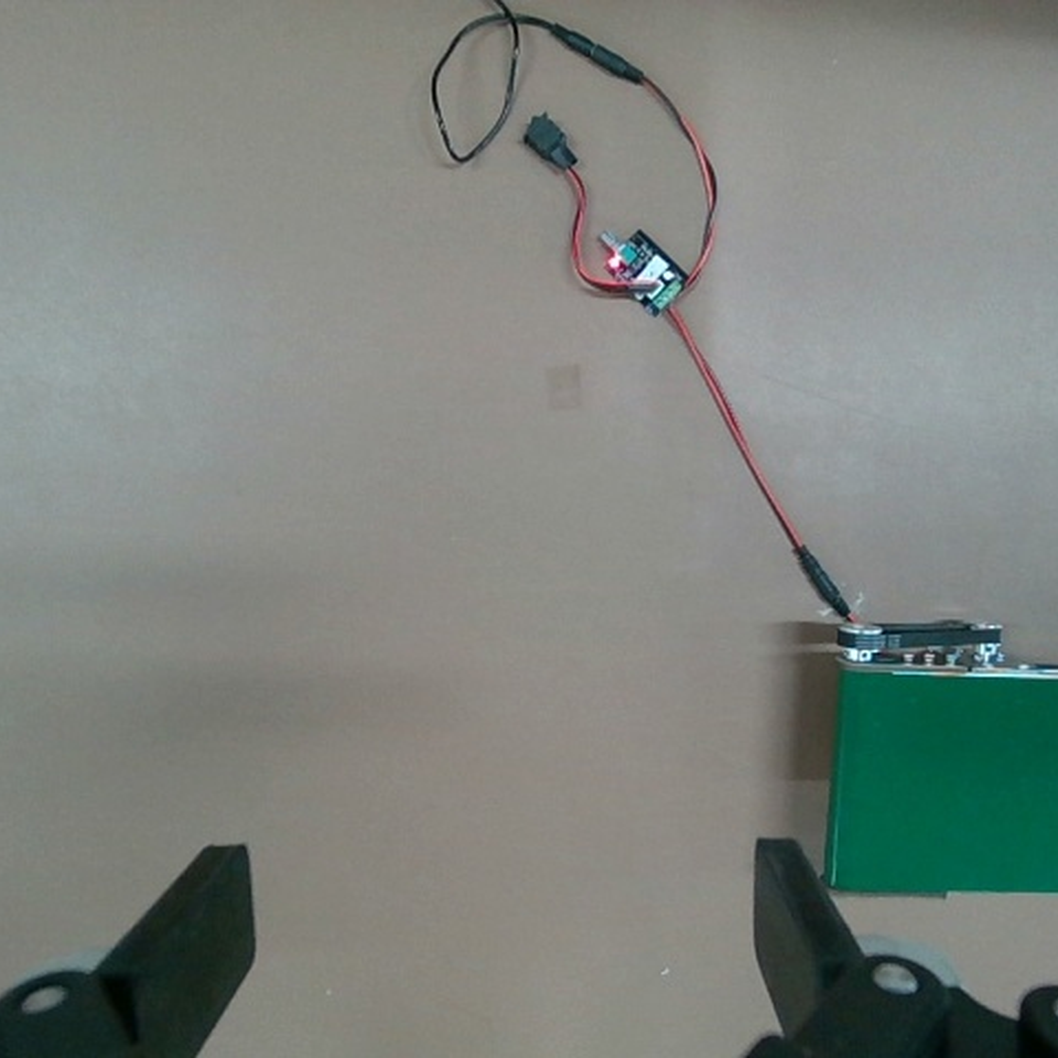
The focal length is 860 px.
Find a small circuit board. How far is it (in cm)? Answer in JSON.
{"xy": [635, 258], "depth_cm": 57.4}
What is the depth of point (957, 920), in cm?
64.1
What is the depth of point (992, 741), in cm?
55.6
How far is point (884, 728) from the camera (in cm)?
55.5
